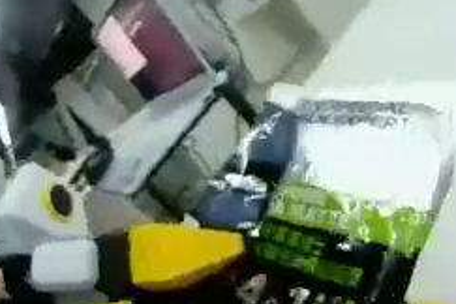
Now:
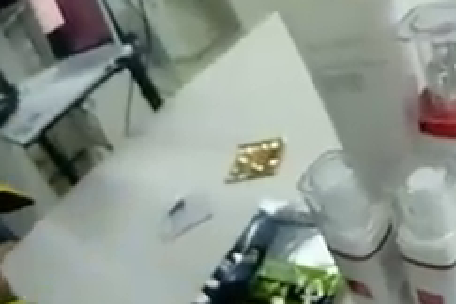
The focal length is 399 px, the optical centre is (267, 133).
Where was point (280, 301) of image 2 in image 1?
out of view
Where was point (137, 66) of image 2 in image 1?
[233, 93]
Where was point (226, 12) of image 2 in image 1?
[301, 24]
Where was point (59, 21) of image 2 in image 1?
[140, 62]
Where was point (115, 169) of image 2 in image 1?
hidden
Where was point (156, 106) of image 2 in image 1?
hidden
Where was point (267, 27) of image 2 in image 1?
[358, 26]
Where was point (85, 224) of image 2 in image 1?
hidden
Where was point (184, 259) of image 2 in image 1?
hidden
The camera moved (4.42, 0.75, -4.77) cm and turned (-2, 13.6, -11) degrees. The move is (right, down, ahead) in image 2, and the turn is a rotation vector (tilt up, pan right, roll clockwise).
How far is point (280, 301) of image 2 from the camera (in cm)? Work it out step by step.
Same point in image 1: out of view, so can't triangulate
Depth by eye ≈ 26.6 cm
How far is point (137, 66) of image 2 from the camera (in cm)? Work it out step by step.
Same point in image 1: (233, 93)
Lens distortion: too large to triangulate
Depth by eye ≈ 86.1 cm
